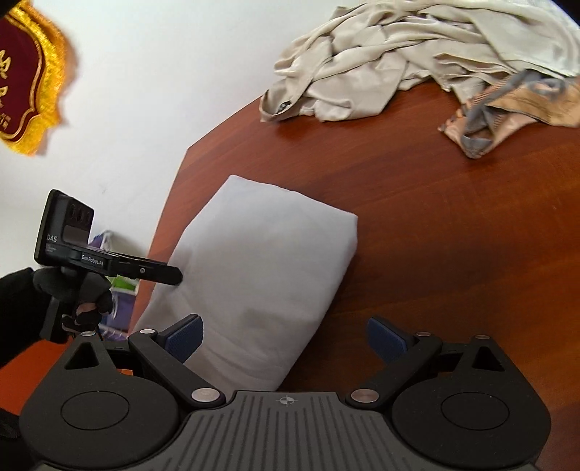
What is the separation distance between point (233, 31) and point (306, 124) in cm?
28.3

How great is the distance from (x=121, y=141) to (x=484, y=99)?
2.794 ft

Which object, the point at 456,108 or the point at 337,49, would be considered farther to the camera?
the point at 337,49

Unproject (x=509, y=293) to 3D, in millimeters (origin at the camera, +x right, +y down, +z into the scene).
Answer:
(157, 29, 143)

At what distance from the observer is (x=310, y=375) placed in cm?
21.4

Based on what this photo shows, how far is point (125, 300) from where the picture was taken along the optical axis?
1.25m

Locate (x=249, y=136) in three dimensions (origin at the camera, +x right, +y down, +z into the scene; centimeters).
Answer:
(-7.3, -21.7, 47.1)

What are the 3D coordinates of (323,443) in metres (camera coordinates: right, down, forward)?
(0.006, 0.036, 0.041)

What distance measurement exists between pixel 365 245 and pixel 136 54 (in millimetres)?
626

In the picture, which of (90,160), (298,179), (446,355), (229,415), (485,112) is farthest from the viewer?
(90,160)

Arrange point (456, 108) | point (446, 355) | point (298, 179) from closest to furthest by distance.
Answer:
1. point (446, 355)
2. point (456, 108)
3. point (298, 179)

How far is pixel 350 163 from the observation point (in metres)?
0.29

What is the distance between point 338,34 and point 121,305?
1.47 meters

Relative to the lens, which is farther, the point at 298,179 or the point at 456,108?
the point at 298,179

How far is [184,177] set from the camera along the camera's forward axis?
1.927 ft

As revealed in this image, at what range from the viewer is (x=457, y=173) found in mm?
203

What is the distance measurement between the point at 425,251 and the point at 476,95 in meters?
0.18

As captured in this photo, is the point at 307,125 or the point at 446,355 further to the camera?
the point at 307,125

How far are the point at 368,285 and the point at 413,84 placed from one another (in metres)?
0.27

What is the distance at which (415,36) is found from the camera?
9.38 inches

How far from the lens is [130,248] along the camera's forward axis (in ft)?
4.17

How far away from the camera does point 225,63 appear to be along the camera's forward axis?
1.525 ft

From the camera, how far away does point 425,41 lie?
0.769 feet
